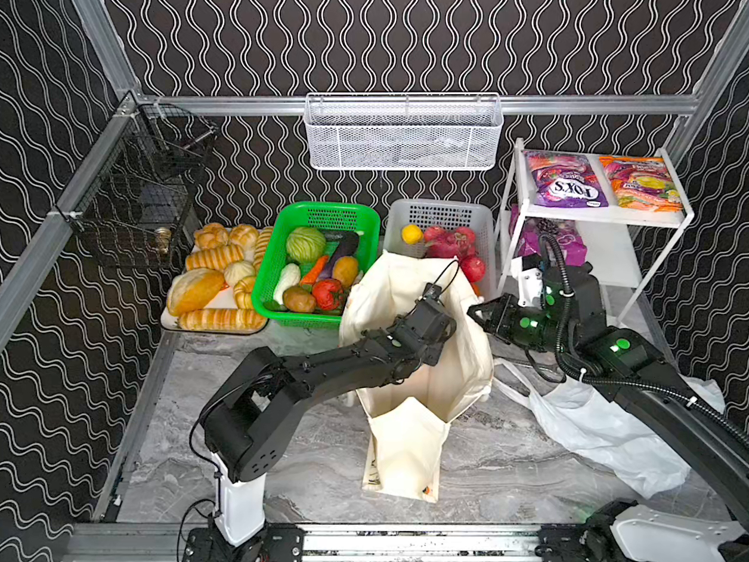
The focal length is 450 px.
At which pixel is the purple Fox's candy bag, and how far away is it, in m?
(559, 179), 0.806 m
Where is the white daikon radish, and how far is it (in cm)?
(290, 275), 107.9 cm
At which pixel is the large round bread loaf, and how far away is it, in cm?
(188, 290), 104.4 cm
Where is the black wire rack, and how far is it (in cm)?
(138, 212), 94.4 cm
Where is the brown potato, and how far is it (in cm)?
(296, 299), 100.5 cm
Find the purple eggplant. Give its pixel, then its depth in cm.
(347, 240), 117.5 cm
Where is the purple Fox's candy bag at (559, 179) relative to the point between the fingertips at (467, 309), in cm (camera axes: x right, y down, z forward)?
17.5, -23.3, 4.8
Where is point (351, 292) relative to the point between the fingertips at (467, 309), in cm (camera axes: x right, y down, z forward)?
-19.8, -2.9, 0.7
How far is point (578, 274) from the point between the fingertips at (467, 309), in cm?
22.0
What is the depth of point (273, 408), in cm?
48.5
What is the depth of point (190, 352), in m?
1.008
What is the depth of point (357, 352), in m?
0.618
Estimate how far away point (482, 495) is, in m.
0.820
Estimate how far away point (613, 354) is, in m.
0.534
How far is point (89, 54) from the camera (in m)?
0.822
